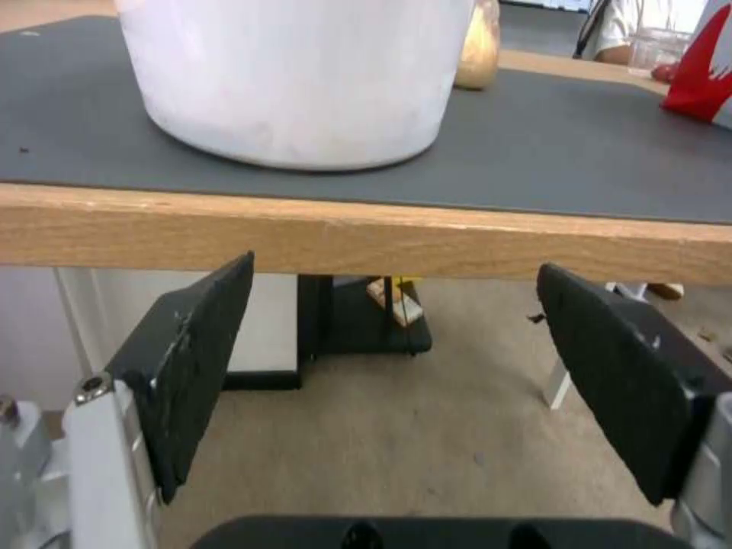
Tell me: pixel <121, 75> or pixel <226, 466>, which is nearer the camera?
Pixel <121, 75>
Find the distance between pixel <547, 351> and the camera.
Approx. 54.7 in
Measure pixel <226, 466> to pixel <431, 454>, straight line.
Approx. 21.4 in
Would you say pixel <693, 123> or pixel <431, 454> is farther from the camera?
Pixel <431, 454>
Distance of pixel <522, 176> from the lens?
Approx. 9.1 in
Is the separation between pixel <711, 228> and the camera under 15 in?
Yes
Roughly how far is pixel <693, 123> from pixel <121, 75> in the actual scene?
Approx. 22.9 in
